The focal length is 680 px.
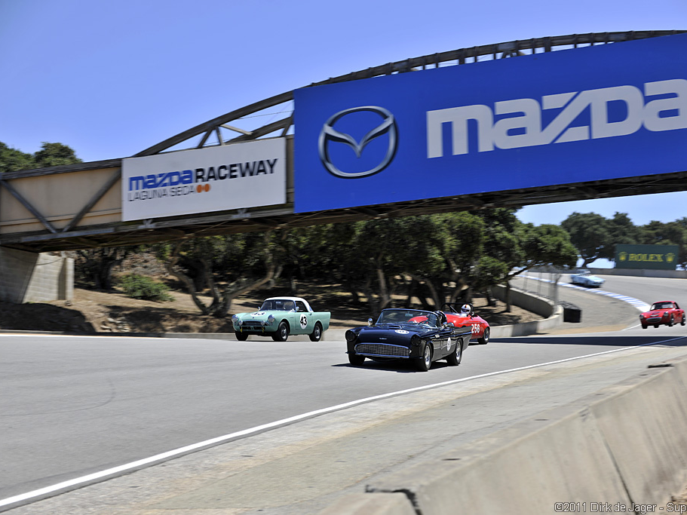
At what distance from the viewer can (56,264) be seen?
3705cm

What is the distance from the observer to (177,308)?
43422 mm

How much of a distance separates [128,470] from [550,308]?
166 ft

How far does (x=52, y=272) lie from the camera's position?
36.5 meters

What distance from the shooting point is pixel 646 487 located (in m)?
5.34

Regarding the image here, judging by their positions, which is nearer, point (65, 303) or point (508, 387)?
point (508, 387)

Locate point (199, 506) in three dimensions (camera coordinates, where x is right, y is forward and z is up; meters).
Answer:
(-1.08, 5.09, -1.87)

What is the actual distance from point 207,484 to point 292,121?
2737 centimetres

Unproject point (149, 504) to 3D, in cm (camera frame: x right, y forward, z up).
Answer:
(-147, 514, -187)

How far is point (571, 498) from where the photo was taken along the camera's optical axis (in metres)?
4.32

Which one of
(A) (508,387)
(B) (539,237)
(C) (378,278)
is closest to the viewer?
(A) (508,387)

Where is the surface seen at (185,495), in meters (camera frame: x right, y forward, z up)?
(-1.27, 5.43, -1.90)

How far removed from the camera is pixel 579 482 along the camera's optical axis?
4468 mm

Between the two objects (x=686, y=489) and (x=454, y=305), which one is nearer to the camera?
(x=686, y=489)

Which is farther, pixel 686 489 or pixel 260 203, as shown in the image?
pixel 260 203

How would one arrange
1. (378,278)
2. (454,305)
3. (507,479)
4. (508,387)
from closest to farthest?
(507,479) → (508,387) → (454,305) → (378,278)

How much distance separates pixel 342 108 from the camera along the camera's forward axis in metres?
29.7

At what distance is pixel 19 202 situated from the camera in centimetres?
3299

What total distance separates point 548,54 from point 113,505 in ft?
85.2

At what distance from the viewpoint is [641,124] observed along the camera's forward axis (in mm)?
25217

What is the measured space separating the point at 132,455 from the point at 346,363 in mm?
9129

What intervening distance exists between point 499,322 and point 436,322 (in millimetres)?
36895

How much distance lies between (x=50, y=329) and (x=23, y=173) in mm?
7809
